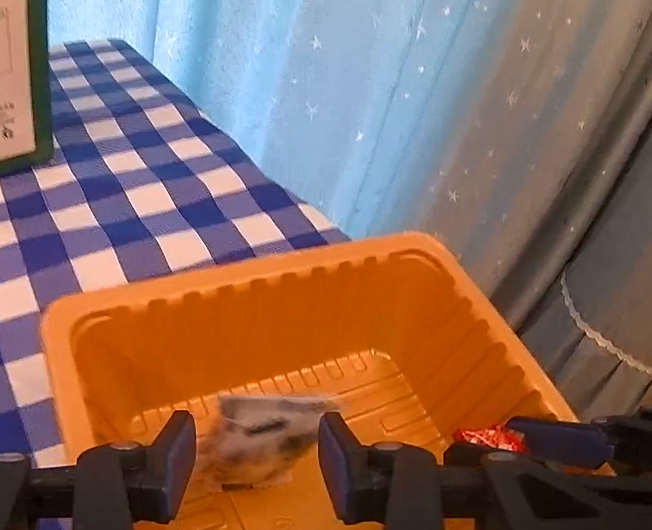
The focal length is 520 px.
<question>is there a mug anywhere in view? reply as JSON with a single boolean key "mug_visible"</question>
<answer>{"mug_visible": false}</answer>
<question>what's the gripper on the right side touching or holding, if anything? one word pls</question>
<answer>wrapper</answer>
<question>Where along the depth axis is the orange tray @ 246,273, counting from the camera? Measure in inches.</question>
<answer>Approx. 9.3 inches.</answer>
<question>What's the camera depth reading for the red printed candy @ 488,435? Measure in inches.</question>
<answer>Approx. 8.1 inches.</answer>
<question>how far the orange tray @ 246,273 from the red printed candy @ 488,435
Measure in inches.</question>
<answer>Approx. 5.1 inches.</answer>
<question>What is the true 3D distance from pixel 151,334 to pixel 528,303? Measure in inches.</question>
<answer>Approx. 45.4 inches.</answer>
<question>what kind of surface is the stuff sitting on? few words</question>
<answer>table with blue and white checkered cloth</answer>
